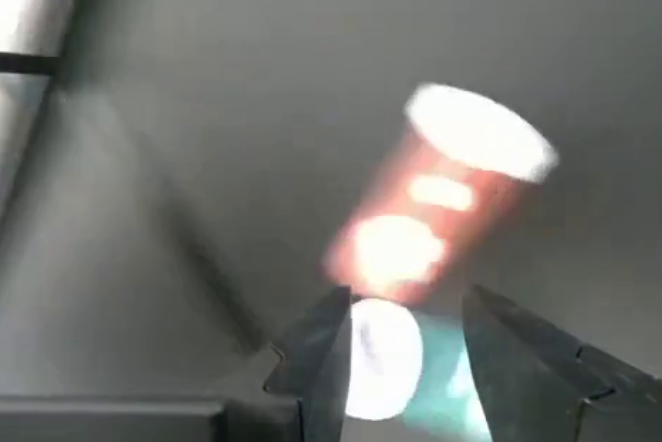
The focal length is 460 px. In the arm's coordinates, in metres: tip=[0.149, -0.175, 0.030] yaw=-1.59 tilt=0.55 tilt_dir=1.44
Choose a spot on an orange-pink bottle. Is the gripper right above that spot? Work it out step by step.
Orange-pink bottle: at (439, 199)
Going straight down, the gripper lands at: (463, 251)
Gap right in the picture ≈ -0.007 m
Gap up in the picture ≈ 0.017 m
Picture right, in the arm's axes = (cos(yaw), sin(yaw)) = (cos(-1.59), sin(-1.59)) = (-0.019, -1.000)
Picture up, in the arm's axes = (-sin(yaw), cos(yaw)) = (1.000, -0.019)
Move = gap right · picture right + gap up · picture up = -0.007 · (-0.019, -1.000) + 0.017 · (1.000, -0.019) = (0.017, 0.007) m
New position = tip + move = (0.149, -0.175) + (0.017, 0.007) = (0.166, -0.168) m
Distance to move = √(0.017² + 0.007²) = 0.018 m
Lined up (within 0.02 m)? 0.018 < 0.02, so yes
